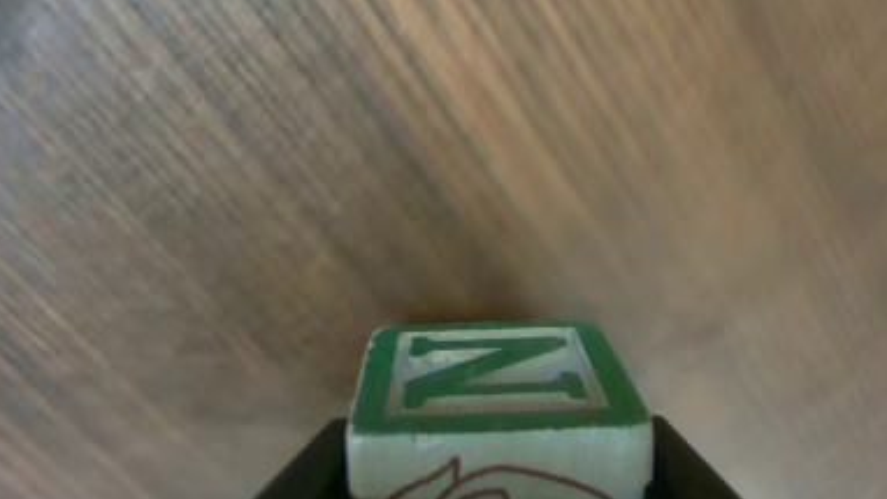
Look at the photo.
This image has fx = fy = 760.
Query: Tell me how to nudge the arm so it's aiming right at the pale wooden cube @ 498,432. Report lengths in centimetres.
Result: 0.1 centimeters to the right; 1.8 centimeters up
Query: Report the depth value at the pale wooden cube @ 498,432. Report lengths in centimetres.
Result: 7.5 centimeters
